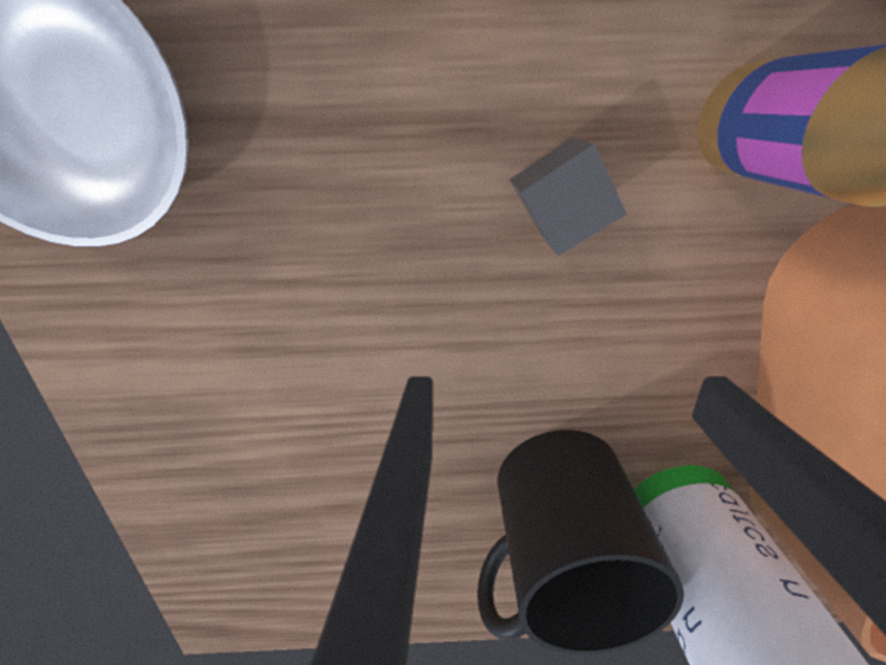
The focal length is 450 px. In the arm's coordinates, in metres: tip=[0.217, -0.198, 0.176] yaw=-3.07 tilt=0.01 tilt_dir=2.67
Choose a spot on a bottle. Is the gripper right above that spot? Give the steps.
Bottle: at (881, 124)
Going straight down, the gripper lands at: (502, 255)
Error right in the image ≈ 0.082 m
Error up in the image ≈ 0.061 m
Image right, in the arm's axes = (cos(yaw), sin(yaw)) = (cos(-3.07), sin(-3.07)) = (-0.997, -0.072)
Image up, in the arm's axes = (-sin(yaw), cos(yaw)) = (0.072, -0.997)
Move = error right × image right + error up × image up = 0.082 × (-0.997, -0.072) + 0.061 × (0.072, -0.997) = (-0.077, -0.067) m
Goal = tip + move = (0.217, -0.198) + (-0.077, -0.067) = (0.140, -0.265) m
Distance to move = √((-0.077)² + (-0.067)²) = 0.102 m
Lined up (within 0.02 m)? 0.102 ≥ 0.02, so no
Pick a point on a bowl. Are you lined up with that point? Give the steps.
Bowl: at (38, 110)
Going straight down, the gripper lands at: (502, 255)
Error right in the image ≈ -0.185 m
Error up in the image ≈ 0.058 m
Image right, in the arm's axes = (cos(yaw), sin(yaw)) = (cos(-3.07), sin(-3.07)) = (-0.997, -0.072)
Image up, in the arm's axes = (-sin(yaw), cos(yaw)) = (0.072, -0.997)
Move = error right × image right + error up × image up = -0.185 × (-0.997, -0.072) + 0.058 × (0.072, -0.997) = (0.189, -0.045) m
Goal = tip + move = (0.217, -0.198) + (0.189, -0.045) = (0.406, -0.243) m
Distance to move = √(0.189² + (-0.045)²) = 0.194 m
Lined up (within 0.02 m)? 0.194 ≥ 0.02, so no
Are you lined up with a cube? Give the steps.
Cube: at (569, 195)
Going straight down, the gripper lands at: (502, 255)
Error right in the image ≈ 0.018 m
Error up in the image ≈ 0.034 m
Image right, in the arm's axes = (cos(yaw), sin(yaw)) = (cos(-3.07), sin(-3.07)) = (-0.997, -0.072)
Image up, in the arm's axes = (-sin(yaw), cos(yaw)) = (0.072, -0.997)
Move = error right × image right + error up × image up = 0.018 × (-0.997, -0.072) + 0.034 × (0.072, -0.997) = (-0.015, -0.035) m
Goal = tip + move = (0.217, -0.198) + (-0.015, -0.035) = (0.202, -0.233) m
Distance to move = √((-0.015)² + (-0.035)²) = 0.038 m
Lined up (within 0.02 m)? 0.038 ≥ 0.02, so no
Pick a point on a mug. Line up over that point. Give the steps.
Mug: at (567, 528)
Going straight down, the gripper lands at: (502, 255)
Error right in the image ≈ 0.029 m
Error up in the image ≈ -0.107 m
Image right, in the arm's axes = (cos(yaw), sin(yaw)) = (cos(-3.07), sin(-3.07)) = (-0.997, -0.072)
Image up, in the arm's axes = (-sin(yaw), cos(yaw)) = (0.072, -0.997)
Move = error right × image right + error up × image up = 0.029 × (-0.997, -0.072) + (-0.107) × (0.072, -0.997) = (-0.037, 0.105) m
Goal = tip + move = (0.217, -0.198) + (-0.037, 0.105) = (0.180, -0.093) m
Distance to move = √((-0.037)² + 0.105²) = 0.111 m
Lined up already (within 0.02 m)? 0.111 ≥ 0.02, so no
